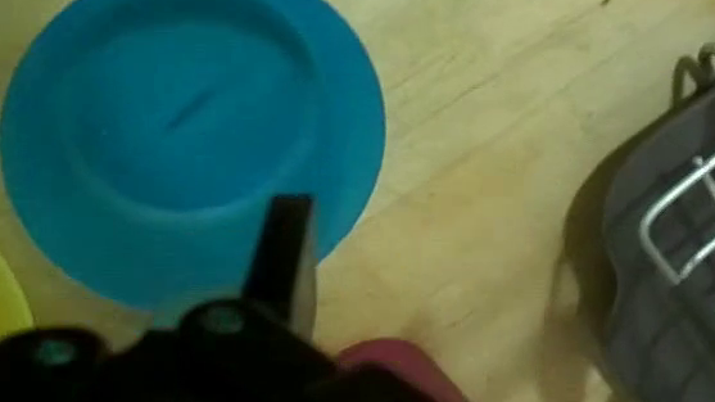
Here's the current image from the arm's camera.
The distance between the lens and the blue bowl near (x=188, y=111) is 33.6 cm.
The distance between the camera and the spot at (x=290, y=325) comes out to 12.7 cm.
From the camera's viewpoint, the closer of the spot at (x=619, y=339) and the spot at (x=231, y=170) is the spot at (x=231, y=170).
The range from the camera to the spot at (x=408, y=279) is 39.7 cm.
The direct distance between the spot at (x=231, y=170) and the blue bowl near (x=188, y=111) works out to 2.8 cm.
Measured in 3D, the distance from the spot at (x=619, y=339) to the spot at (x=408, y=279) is 10.1 cm.
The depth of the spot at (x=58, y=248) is 32.0 cm.
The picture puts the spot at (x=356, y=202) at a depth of 34.1 cm.
